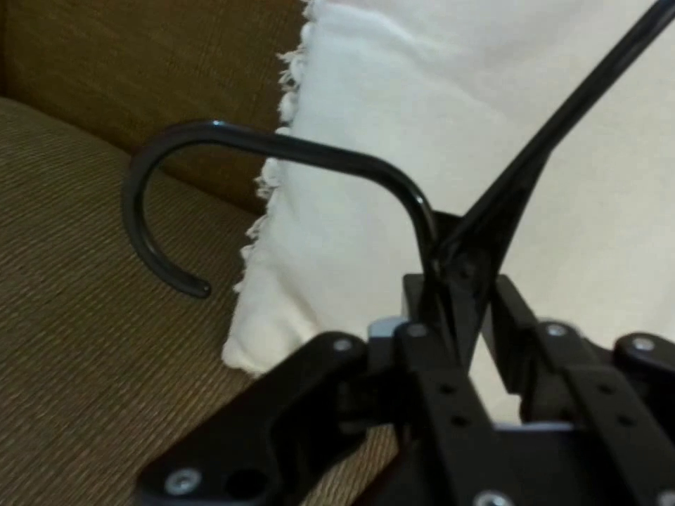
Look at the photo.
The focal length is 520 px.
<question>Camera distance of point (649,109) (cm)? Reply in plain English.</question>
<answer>Point (649,109) appears at a camera distance of 16.8 cm.</answer>
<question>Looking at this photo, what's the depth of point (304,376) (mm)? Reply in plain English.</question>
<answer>Measured from the camera, point (304,376) is 108 mm away.</answer>
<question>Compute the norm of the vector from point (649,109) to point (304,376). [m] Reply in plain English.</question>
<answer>The vector from point (649,109) to point (304,376) has a length of 0.146 m.</answer>
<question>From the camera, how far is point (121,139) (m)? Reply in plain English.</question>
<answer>Point (121,139) is at a depth of 0.451 m.</answer>
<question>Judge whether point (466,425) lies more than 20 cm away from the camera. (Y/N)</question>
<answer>N</answer>
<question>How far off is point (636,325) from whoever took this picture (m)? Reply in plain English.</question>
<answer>Seen from the camera, point (636,325) lies at a depth of 0.192 m.</answer>
